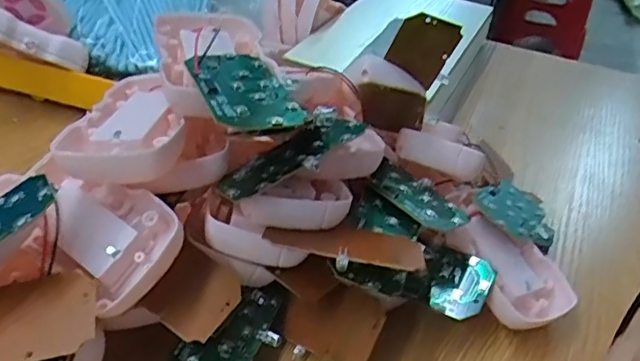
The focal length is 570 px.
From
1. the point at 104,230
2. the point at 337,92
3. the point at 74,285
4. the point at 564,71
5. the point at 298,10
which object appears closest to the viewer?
the point at 74,285

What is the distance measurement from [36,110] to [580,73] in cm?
57.7

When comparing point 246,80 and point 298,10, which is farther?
point 298,10

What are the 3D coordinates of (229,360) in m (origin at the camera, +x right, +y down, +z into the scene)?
(-0.043, 0.086, 0.272)

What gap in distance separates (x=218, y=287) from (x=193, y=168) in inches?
2.24

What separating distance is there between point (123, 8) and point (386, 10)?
0.329 metres

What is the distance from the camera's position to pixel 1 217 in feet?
0.736

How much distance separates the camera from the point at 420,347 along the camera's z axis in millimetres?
309

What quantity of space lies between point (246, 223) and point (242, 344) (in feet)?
0.195

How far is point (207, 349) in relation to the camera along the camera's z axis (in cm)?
27.4

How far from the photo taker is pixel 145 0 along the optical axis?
19.75 inches

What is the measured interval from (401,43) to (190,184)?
6.18 inches

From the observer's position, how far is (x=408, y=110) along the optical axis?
325 mm

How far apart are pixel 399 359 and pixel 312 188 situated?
0.101 m

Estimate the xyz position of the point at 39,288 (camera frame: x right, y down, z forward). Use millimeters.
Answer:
(-111, 43, 227)

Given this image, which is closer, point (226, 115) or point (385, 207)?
point (226, 115)

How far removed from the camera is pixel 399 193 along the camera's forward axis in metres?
0.313

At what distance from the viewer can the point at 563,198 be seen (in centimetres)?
44.8

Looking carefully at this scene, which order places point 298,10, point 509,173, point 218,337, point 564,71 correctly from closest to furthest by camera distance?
point 218,337, point 509,173, point 298,10, point 564,71

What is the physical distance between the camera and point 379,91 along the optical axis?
309mm

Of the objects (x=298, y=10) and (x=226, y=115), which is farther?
(x=298, y=10)

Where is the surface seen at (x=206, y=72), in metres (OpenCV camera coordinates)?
(-0.051, -0.049, 0.257)

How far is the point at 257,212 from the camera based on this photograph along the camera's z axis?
0.268 meters
